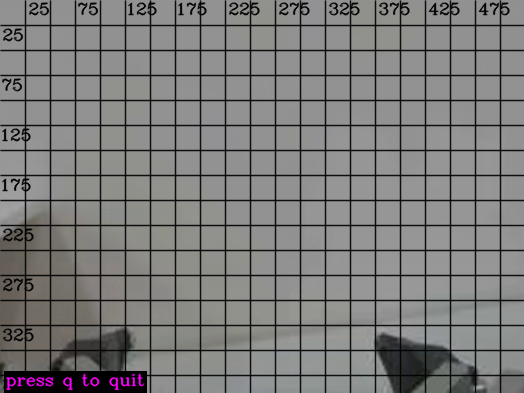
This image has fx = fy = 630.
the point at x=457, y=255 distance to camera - 68 cm
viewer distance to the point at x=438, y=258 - 68 cm
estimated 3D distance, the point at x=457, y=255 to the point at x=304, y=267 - 16 cm
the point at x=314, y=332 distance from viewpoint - 69 cm
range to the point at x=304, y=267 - 70 cm
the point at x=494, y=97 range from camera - 65 cm
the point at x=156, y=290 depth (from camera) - 72 cm
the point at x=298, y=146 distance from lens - 68 cm
